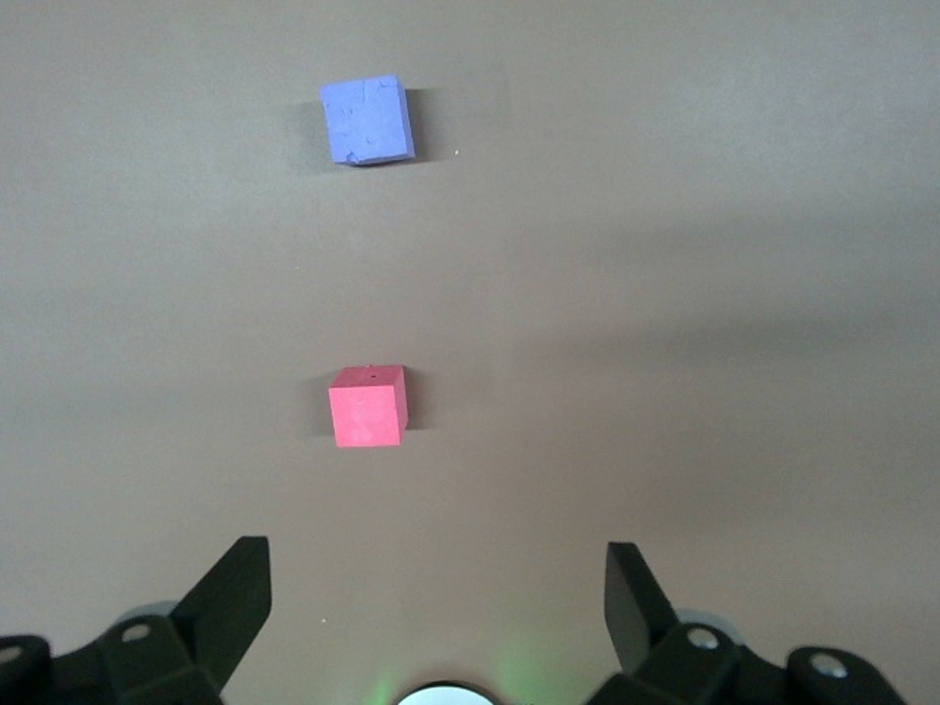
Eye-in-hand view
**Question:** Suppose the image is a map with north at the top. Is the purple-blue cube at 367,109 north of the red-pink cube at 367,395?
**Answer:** yes

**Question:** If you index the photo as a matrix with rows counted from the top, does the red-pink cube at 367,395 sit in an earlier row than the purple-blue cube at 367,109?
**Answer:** no

